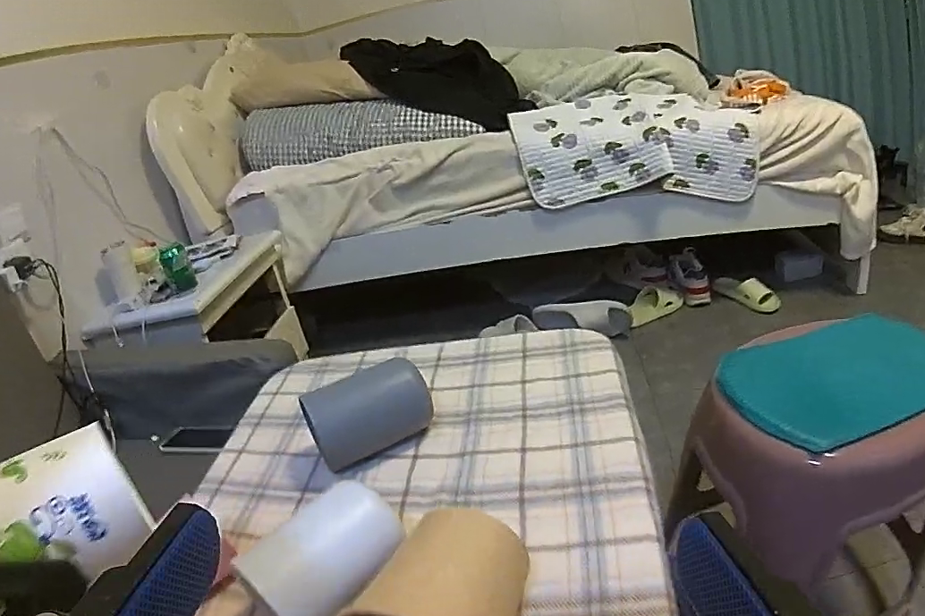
(1) Can I get the width of the grey cylindrical cup near (367, 413)? (in mm) Return JSON.
Solution: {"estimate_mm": 71}
(2) Can you estimate how long the grey cylindrical cup near (367, 413) is? (in mm) Return JSON.
Solution: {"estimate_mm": 105}
(3) Check which of the tan cardboard cup near (438, 610) and the smooth white plastic cup near (322, 574) is farther from the camera. Return JSON.
Solution: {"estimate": "smooth white plastic cup"}
